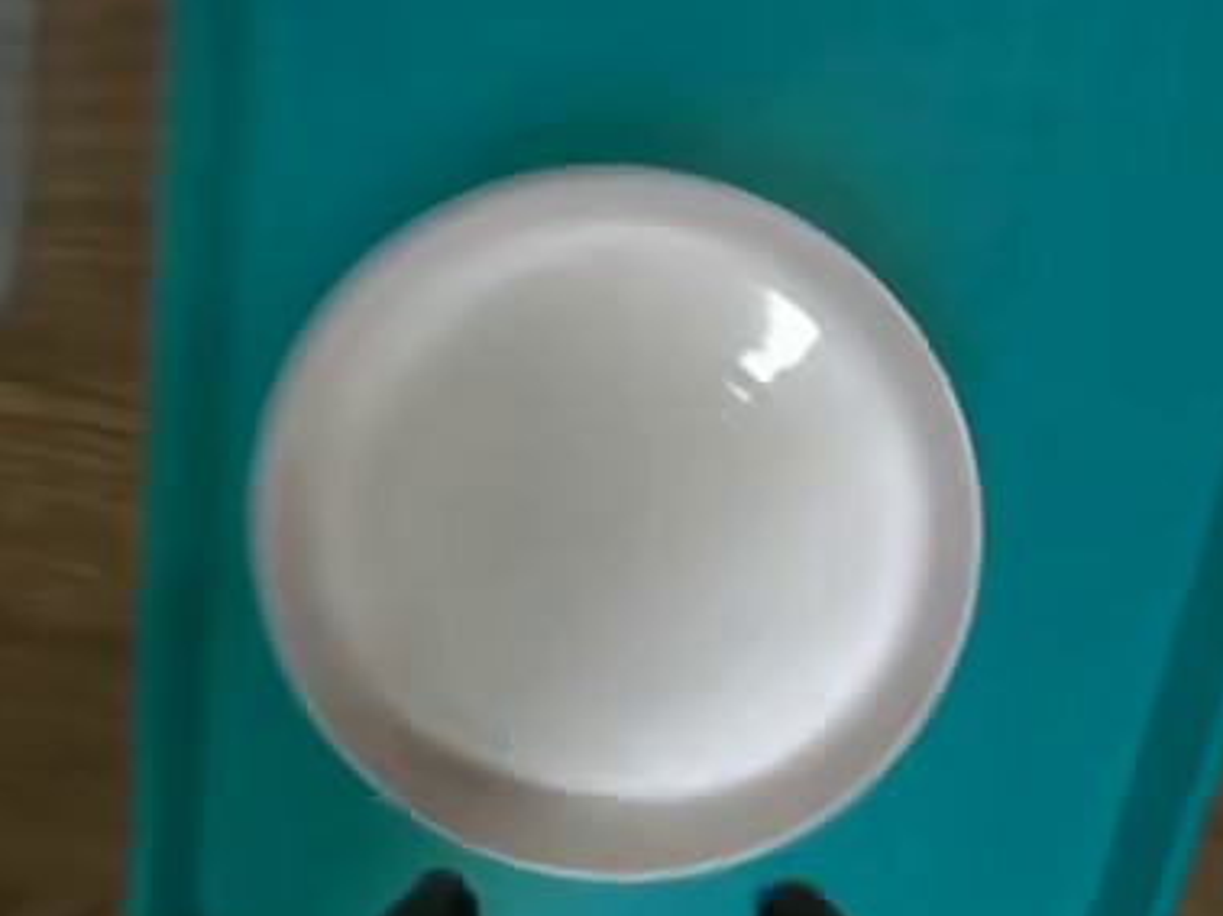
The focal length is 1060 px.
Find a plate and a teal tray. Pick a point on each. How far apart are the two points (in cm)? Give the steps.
Plate: pixel (619, 519), depth ≈ 28.8 cm
Teal tray: pixel (1201, 357), depth ≈ 28.2 cm
Offset across the image ≈ 16.3 cm
Depth offset = 28.8 - 28.2 = 0.6 cm
Straight-line distance = √(offset across the image² + depth offset²) = √(16.3² + 0.6²) = 16.3 cm
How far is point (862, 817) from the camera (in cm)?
31.7
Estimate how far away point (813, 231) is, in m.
0.27
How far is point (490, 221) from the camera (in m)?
0.26
